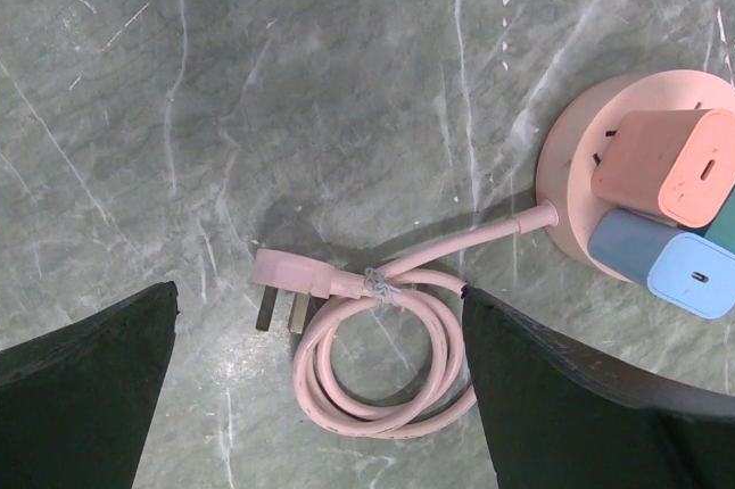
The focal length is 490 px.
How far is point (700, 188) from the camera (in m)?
0.183
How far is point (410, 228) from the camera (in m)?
0.248
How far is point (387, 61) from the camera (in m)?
0.227
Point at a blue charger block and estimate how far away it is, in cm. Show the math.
Location: (688, 271)
Endpoints: (653, 293), (683, 232)
Size in pixels = sqrt((683 - 653)^2 + (293 - 232)^2) = 68 px
Actual size ≈ 2.6 cm
Distance = focal length * actual size / size in pixels = 490 * 2.6 / 68 = 18.7 cm
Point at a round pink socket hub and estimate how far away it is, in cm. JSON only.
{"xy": [669, 91], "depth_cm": 21.6}
